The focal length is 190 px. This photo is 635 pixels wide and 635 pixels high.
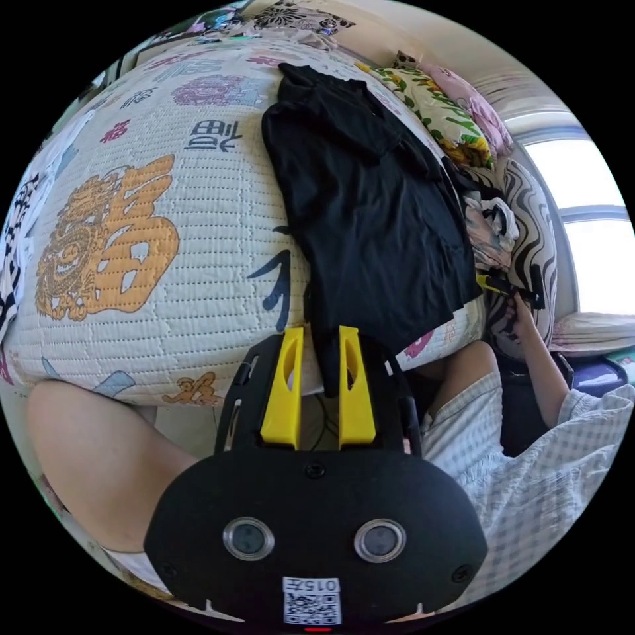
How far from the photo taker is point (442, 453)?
0.826ft

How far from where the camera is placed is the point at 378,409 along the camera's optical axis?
7.0 centimetres

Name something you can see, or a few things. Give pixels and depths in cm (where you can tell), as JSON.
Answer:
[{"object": "quilted bedspread", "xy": [167, 264], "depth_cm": 12.7}, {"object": "black t-shirt", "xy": [370, 219], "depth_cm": 23.8}, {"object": "floral pillow", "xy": [430, 112]}]

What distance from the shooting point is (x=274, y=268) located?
0.592 ft

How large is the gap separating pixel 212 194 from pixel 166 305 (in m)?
0.122

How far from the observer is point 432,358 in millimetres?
364

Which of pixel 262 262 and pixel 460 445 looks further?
pixel 460 445

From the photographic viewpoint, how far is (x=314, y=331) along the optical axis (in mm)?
196

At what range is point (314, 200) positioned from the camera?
0.652 ft

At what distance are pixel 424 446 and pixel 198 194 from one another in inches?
21.55

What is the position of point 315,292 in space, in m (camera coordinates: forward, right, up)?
(0.195, -0.005, 0.033)

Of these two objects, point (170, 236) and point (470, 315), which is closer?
point (170, 236)

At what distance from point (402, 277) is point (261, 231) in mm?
209

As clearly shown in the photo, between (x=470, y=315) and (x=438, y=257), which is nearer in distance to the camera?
(x=438, y=257)

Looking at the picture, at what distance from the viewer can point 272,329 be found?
17.9 cm

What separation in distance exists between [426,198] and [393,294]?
293 millimetres

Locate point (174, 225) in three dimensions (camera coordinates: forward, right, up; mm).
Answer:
(128, -139, 93)

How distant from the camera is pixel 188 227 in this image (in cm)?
13.6
